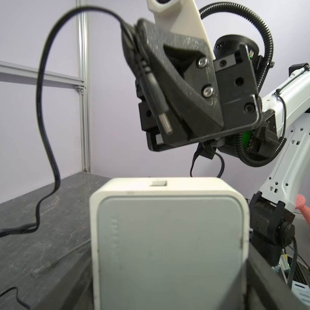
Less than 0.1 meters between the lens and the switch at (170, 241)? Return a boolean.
true
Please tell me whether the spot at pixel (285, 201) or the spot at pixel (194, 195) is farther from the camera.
spot at pixel (285, 201)
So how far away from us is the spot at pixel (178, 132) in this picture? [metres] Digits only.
0.128
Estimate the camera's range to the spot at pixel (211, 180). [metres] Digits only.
0.087
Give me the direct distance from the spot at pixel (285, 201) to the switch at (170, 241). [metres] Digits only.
0.361
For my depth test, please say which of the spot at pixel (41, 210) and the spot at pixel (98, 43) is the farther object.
spot at pixel (98, 43)
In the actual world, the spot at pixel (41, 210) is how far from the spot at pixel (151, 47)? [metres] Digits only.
0.620
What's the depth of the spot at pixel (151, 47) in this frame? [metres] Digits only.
0.078
